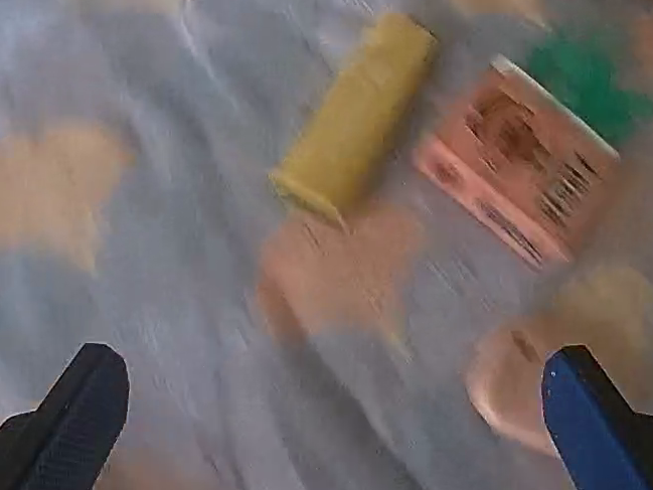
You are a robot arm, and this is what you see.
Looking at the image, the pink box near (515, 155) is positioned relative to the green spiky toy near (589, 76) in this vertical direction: down.
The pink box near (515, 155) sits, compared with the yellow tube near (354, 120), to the right in the photo.
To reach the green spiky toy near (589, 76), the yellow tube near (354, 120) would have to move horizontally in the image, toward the right.
